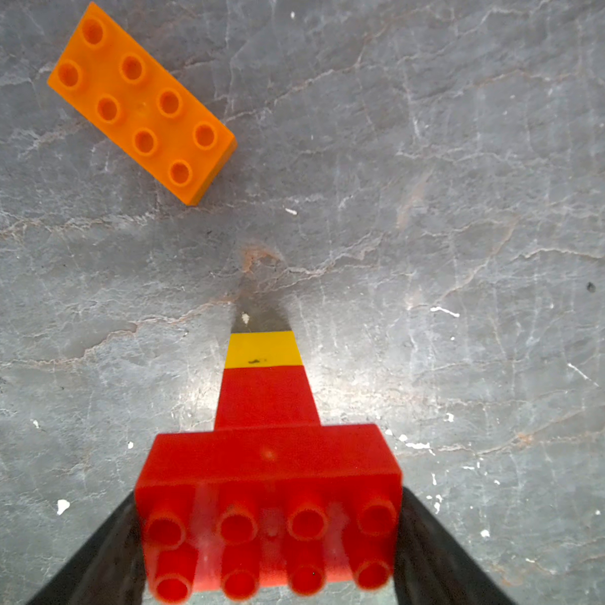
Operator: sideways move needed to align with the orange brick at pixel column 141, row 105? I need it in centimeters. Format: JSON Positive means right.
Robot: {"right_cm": -4.9}
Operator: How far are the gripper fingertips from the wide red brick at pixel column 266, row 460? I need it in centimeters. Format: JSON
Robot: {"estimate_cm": 1.5}
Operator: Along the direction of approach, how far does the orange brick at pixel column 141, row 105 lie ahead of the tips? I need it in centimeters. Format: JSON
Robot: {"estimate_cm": 8.2}
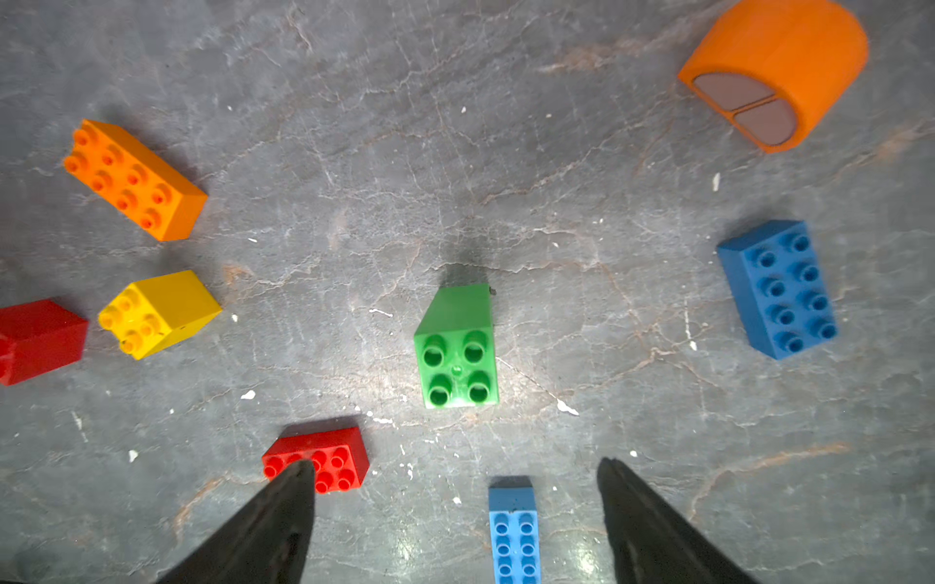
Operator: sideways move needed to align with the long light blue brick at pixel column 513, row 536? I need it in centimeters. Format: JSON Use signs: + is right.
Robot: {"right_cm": 3.6}
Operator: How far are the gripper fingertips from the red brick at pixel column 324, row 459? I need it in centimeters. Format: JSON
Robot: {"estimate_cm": 16.1}
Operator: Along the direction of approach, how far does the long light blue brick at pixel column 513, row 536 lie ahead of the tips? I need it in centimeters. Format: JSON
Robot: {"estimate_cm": 6.5}
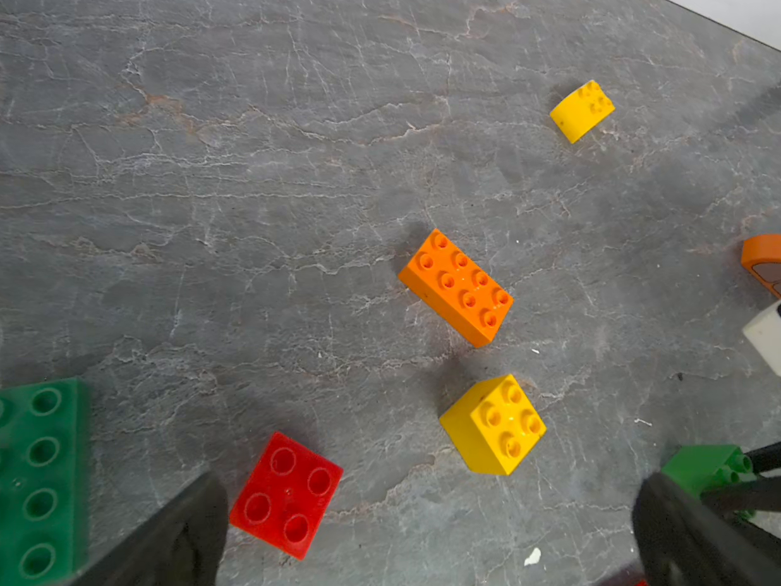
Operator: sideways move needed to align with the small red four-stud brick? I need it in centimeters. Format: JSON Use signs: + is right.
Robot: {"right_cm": -5.4}
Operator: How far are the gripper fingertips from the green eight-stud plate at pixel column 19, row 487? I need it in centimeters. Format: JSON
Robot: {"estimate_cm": 15.3}
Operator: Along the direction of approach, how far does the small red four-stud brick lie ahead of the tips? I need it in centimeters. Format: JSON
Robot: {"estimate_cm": 4.0}
